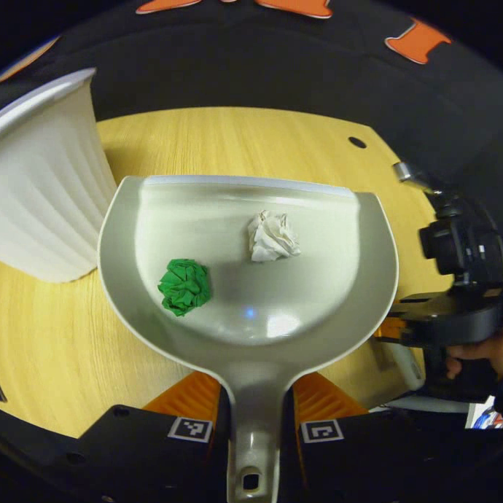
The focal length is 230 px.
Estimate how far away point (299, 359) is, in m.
0.124
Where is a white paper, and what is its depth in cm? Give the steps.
Location: (273, 239)
Endpoints: (249, 239), (292, 230)
Size in pixels = √((292 − 249)² + (239 − 230)²) = 44 px
True size ≈ 3.2 cm
Distance from the camera = focal length × true size / size in pixels = 230 × 3.2 / 44 = 16.7 cm
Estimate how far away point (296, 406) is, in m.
0.085
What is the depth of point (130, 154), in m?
0.312
